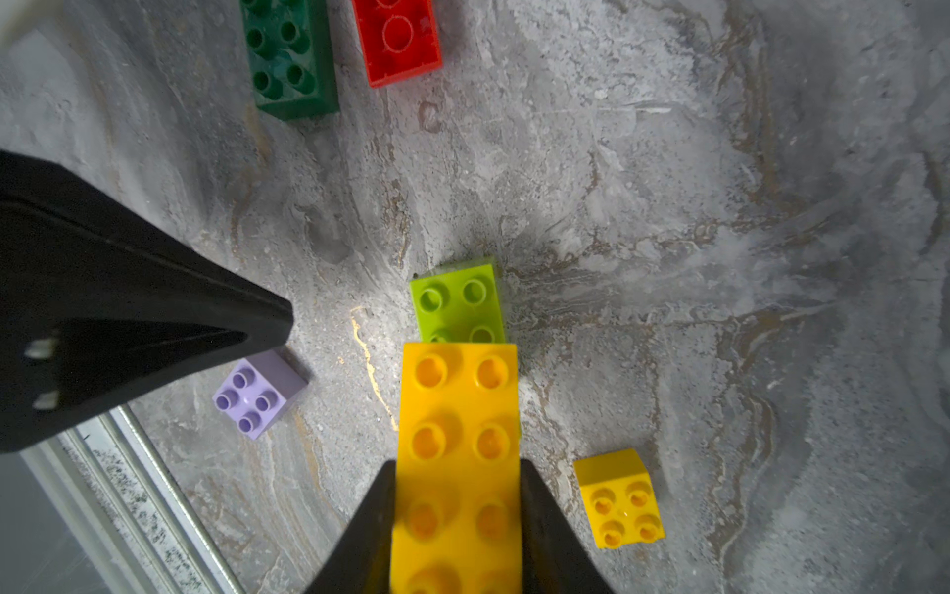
1. Counting pixel columns from the left edge, does the lime green brick at (456, 298) sit in a lower-numbered column than the dark green brick at (285, 25)?
A) yes
B) no
B
2. Suppose the camera faces due south. Is the yellow square brick at (615, 483) on the west or east side of the dark green brick at (285, 25)?
A) west
B) east
A
3. To push the lime green brick at (456, 298) away from the yellow square brick at (615, 483), should I put my hand on the left or right side of the lime green brick at (456, 298), as seen from the camera?
A) left
B) right
B
4. If you slide a sheet of paper up over the printed photo from its bottom edge, which of the dark green brick at (285, 25) or the yellow square brick at (615, 483) gets hidden first?
A) the yellow square brick
B) the dark green brick
A
